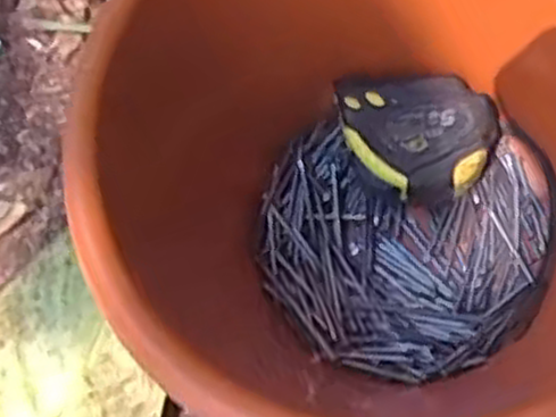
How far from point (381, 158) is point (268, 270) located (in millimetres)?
84

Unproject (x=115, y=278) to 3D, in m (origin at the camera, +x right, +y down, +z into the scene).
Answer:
(-0.055, 0.024, 0.326)

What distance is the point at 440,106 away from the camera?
1.491ft

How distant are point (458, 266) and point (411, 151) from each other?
0.067m

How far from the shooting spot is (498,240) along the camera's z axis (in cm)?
46.5

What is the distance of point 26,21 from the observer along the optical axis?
0.561 metres

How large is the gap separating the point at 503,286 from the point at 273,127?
145 millimetres

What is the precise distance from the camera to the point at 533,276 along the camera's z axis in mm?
458

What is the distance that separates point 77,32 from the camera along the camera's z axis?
558mm

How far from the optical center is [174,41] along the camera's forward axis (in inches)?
16.51

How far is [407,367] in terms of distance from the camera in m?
0.445

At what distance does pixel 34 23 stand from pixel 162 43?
0.563ft

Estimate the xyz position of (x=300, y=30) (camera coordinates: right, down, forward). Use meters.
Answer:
(0.011, -0.087, 0.437)

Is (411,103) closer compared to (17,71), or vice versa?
(411,103)

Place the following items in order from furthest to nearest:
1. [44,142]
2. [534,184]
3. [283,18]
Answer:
[44,142], [534,184], [283,18]

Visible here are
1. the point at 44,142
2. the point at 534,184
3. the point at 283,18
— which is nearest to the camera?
the point at 283,18

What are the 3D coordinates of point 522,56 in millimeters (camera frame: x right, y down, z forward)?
(122, -76, 436)

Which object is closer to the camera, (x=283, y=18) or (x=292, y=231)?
(x=283, y=18)

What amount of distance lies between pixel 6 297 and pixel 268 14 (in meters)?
0.207

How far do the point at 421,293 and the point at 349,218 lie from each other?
2.16 inches

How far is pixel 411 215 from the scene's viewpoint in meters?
0.478

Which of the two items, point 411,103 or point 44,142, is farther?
point 44,142

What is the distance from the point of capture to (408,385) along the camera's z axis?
44.3 cm
